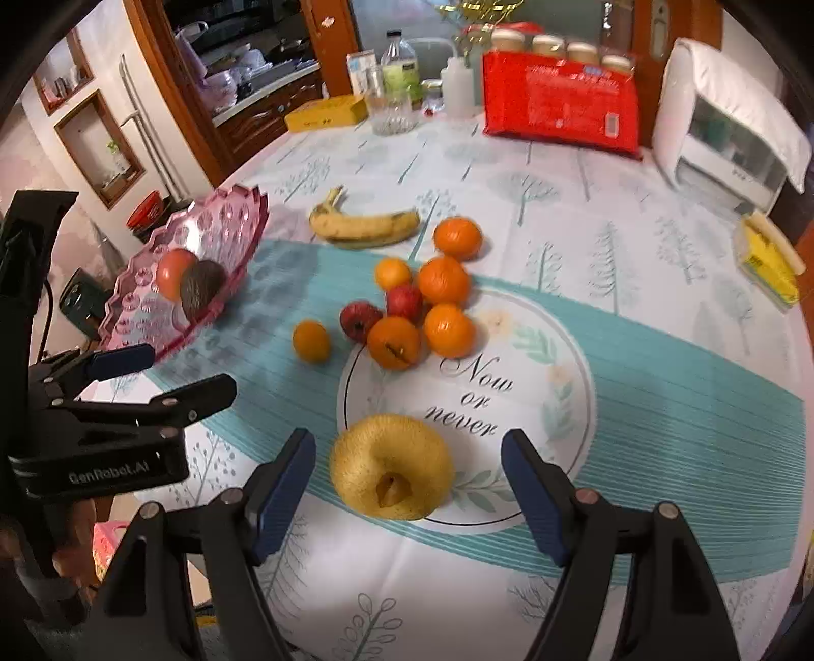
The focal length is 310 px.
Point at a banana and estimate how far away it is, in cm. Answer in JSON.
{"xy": [329, 223], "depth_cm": 30.5}
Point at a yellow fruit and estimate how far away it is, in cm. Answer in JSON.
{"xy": [312, 342], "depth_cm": 24.3}
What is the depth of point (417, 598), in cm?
16.5
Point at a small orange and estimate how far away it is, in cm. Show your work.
Position in the image: (451, 333)
Opposite edges: (449, 303), (449, 358)
Apparent span = 358 - 303 = 55 px
Actual span ≈ 4.0 cm
Depth = focal length × actual span / apparent span = 310 × 4.0 / 55 = 22.5 cm
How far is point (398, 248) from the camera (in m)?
0.313
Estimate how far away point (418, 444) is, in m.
0.162
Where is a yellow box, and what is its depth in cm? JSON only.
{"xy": [340, 111], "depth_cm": 48.7}
